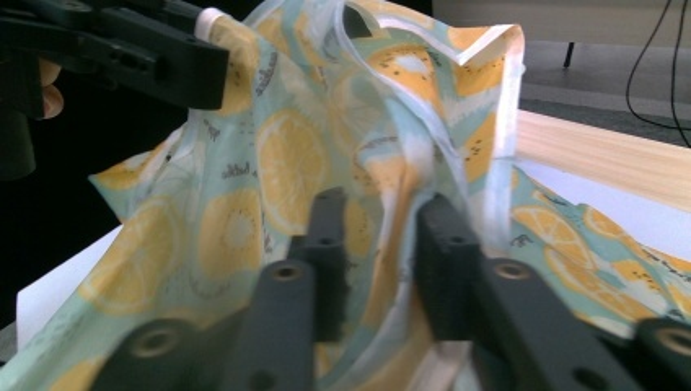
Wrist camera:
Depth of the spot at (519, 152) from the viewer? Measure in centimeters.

approx. 39.9 cm

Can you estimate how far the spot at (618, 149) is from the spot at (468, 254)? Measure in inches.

approx. 15.5 in

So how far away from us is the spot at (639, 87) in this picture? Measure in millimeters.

approx. 1240 mm

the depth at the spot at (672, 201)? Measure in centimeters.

approx. 30.6 cm

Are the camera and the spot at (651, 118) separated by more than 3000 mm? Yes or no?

no

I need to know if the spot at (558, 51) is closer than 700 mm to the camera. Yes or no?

no

